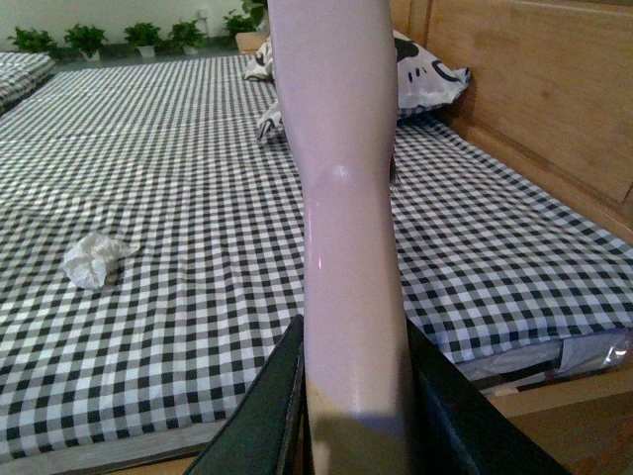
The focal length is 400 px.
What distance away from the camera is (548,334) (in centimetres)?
39.9

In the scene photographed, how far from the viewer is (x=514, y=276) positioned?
440 mm

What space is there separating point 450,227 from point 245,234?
0.278m

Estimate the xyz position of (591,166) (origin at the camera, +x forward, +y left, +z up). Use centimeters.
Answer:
(53.4, -37.7, 10.3)

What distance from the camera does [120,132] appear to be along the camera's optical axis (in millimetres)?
876

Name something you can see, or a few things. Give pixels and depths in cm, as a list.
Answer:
- pale brush handle (341, 198): 9.4 cm

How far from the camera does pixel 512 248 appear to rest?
48.3 centimetres

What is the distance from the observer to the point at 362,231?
90 mm

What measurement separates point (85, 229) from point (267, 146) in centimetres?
37.2

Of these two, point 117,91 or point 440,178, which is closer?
point 440,178

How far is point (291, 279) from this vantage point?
46.2 cm

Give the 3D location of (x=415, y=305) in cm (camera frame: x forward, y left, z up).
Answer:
(41.9, -10.5, -6.8)

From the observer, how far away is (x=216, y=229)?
552 mm

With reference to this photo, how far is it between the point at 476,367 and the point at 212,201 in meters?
0.436

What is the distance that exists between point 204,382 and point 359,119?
325mm

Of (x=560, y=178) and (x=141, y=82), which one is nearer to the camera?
(x=560, y=178)

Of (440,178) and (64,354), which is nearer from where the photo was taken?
(64,354)

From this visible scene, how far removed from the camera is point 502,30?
669 millimetres
